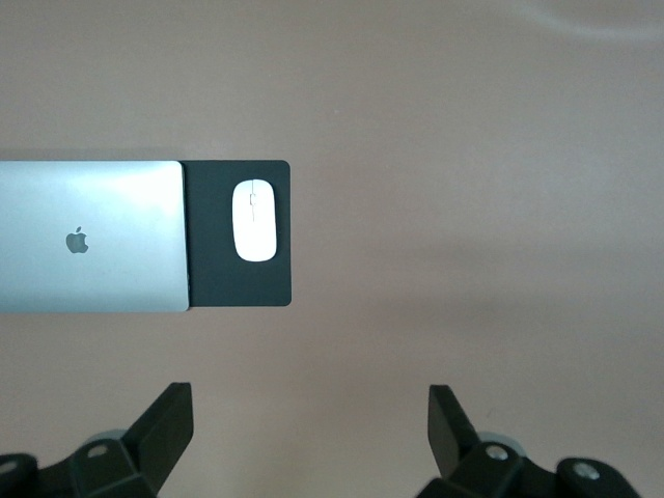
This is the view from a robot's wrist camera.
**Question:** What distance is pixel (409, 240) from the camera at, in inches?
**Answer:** 22.9

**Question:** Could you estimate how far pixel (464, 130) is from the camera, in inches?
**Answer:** 22.2

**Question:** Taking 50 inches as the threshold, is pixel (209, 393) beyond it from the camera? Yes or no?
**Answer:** No

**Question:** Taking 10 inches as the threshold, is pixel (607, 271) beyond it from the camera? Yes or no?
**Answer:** Yes

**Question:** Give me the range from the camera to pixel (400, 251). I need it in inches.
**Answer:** 23.0

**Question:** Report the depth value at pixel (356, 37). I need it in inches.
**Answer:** 21.4

